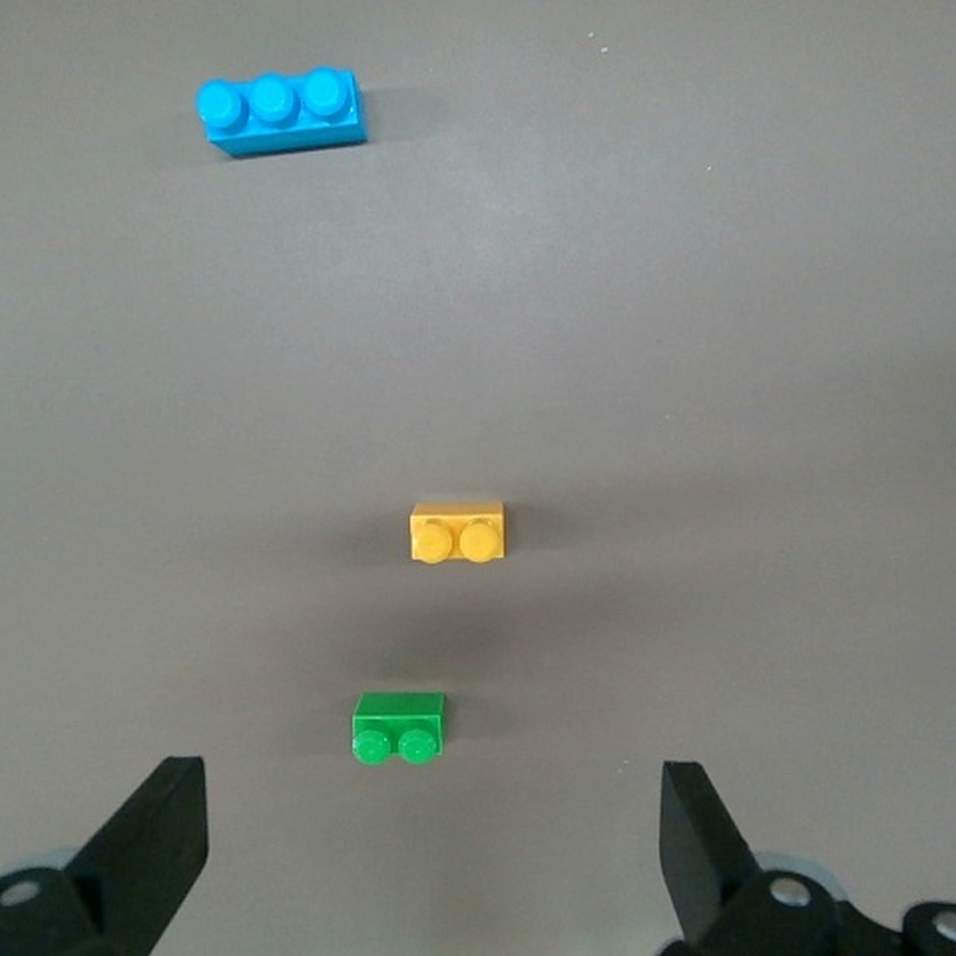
Input: From where this photo was taken, how far away is the yellow block at x=469, y=528?
[A] 505 millimeters
[B] 983 millimeters
Output: [A] 505 millimeters
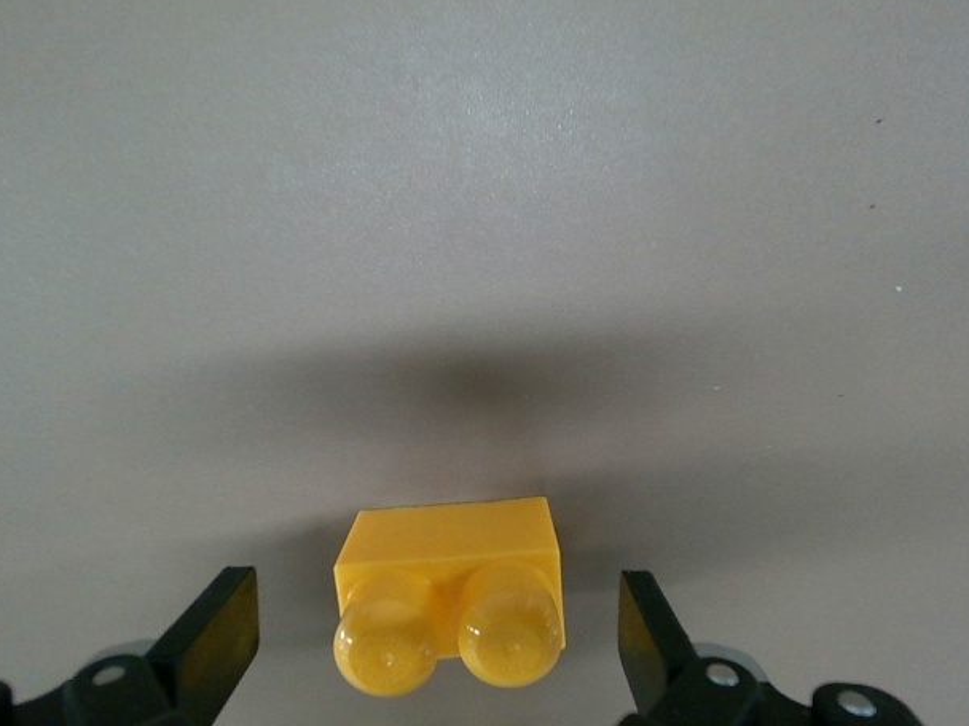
Input: From where this photo was taken, how far away is the small orange-yellow plastic two-stud brick at x=459, y=578?
[A] 167 millimeters
[B] 280 millimeters
[C] 470 millimeters
Output: [A] 167 millimeters
